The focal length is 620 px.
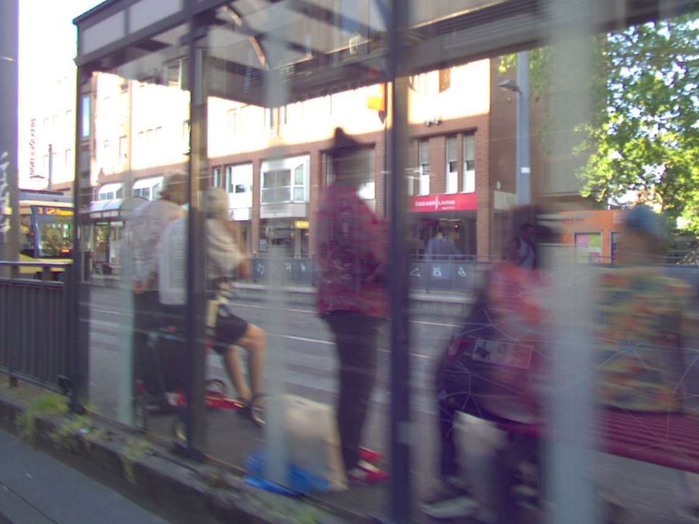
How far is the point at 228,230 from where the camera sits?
3352 millimetres

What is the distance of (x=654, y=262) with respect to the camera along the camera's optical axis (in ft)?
6.87

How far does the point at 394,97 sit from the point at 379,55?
0.50 feet

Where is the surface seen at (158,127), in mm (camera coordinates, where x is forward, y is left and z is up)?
(42694, 12985, 9012)

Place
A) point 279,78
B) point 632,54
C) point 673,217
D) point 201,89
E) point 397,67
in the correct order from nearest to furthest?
1. point 632,54
2. point 673,217
3. point 397,67
4. point 279,78
5. point 201,89

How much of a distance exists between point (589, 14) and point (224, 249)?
7.37 ft

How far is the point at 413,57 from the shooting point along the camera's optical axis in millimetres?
2157

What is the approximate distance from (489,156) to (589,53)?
23699 mm

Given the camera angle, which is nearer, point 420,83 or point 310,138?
point 420,83

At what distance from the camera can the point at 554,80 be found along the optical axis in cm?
178

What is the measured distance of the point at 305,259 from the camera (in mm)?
2721

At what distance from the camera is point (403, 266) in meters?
2.63

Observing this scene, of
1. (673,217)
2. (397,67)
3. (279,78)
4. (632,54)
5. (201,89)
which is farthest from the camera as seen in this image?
(201,89)

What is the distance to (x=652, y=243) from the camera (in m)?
2.11

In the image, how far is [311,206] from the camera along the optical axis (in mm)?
2784

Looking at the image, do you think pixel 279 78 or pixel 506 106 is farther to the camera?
pixel 506 106

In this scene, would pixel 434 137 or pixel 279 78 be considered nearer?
pixel 434 137

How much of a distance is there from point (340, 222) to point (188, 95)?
1.10 meters

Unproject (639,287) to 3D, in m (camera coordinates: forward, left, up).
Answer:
(2.10, -1.02, -0.09)

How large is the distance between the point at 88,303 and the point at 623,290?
16.9 metres

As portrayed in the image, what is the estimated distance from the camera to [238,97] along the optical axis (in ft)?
16.4

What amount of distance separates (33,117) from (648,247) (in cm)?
6531

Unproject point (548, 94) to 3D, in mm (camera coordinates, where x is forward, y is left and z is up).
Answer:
(1770, -591, 482)
